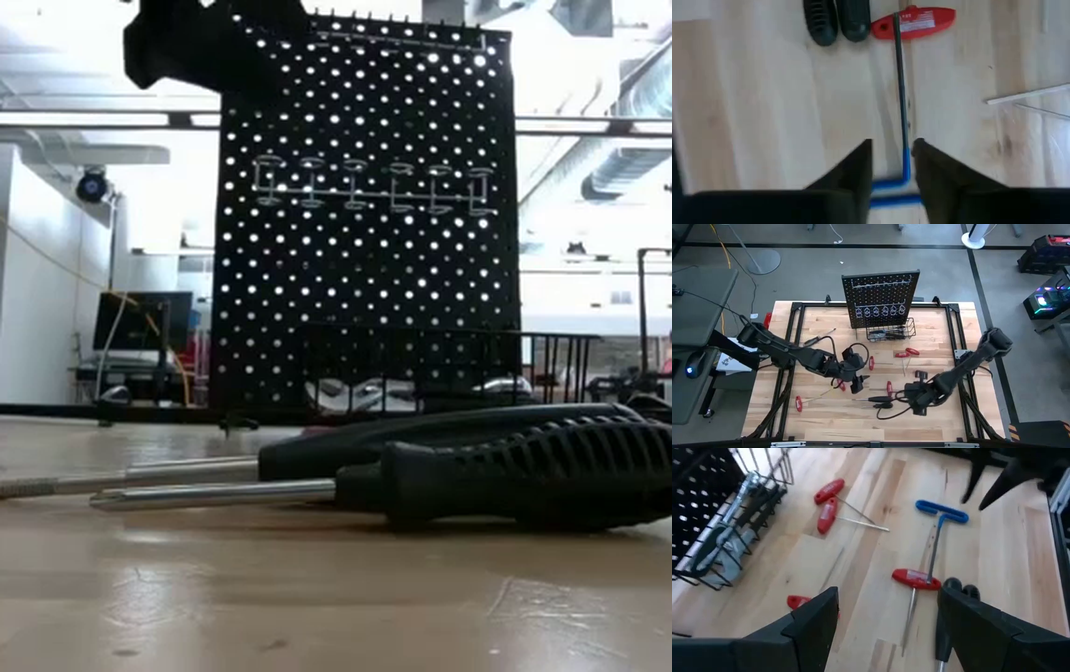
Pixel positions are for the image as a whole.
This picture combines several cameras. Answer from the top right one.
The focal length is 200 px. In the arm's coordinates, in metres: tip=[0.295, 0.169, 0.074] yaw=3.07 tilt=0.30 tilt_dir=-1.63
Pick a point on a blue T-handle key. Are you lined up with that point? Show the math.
Blue T-handle key: at (906, 163)
Going straight down, the gripper lands at: (885, 126)
Offset right in the picture ≈ 0.021 m
Offset up in the picture ≈ -0.037 m
Picture right, in the arm's axes = (cos(yaw), sin(yaw)) = (cos(3.07), sin(3.07)) = (-0.997, 0.072)
Picture up, in the arm's axes = (-sin(yaw), cos(yaw)) = (-0.072, -0.997)
Move = offset right * picture right + offset up * picture up = 0.021 * (-0.997, 0.072) + (-0.037) * (-0.072, -0.997) = (-0.018, 0.038) m
Goal = tip + move = (0.295, 0.169) + (-0.018, 0.038) = (0.277, 0.207) m
Length of the move = sqrt((-0.018)^2 + 0.038^2) = 0.042 m
Lined up (within 0.02 m)? 0.042 >= 0.02, so no
